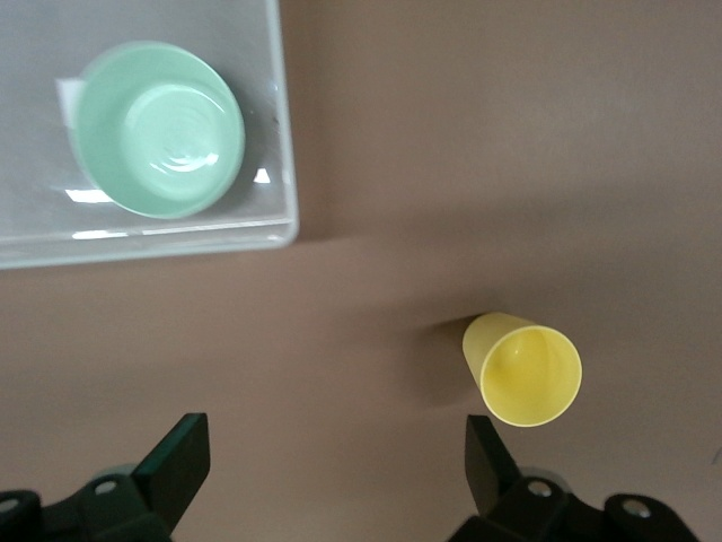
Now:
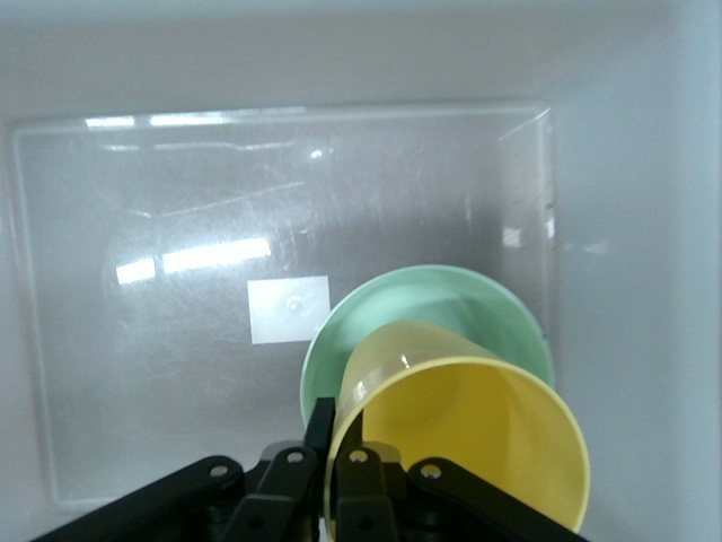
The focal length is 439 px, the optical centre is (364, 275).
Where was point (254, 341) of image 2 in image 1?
[65, 125]
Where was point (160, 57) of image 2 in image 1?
out of view
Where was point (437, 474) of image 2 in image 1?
on the gripper
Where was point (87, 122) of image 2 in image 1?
out of view
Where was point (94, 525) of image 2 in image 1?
on the gripper
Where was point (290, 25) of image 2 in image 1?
out of view
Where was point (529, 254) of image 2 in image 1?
[260, 60]
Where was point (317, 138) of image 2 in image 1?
out of view
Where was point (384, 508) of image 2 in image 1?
on the gripper
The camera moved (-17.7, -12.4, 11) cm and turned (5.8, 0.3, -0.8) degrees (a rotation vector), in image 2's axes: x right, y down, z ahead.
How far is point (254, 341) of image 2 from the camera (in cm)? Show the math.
In image 1: (65, 125)
Lens distortion: small
With the camera's turn undone = (65, 125) rotated by (-5.8, -0.3, 0.8) degrees = (72, 169)
Disparity in x = 72 - 254 = -182 px
Pixels from centre = 72 - 364 = -292 px
Depth = (focal length × move right - pixels from centre × move ahead) / disparity = (439 × (-17.7) - (-292) × 11) / (-182) = (-7770.3 - (-3212)) / (-182) = -4558.3 / (-182) = 25.0 cm
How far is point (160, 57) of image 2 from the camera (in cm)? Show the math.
In image 1: out of view, so can't triangulate
Depth by eye ≈ 17.4 cm
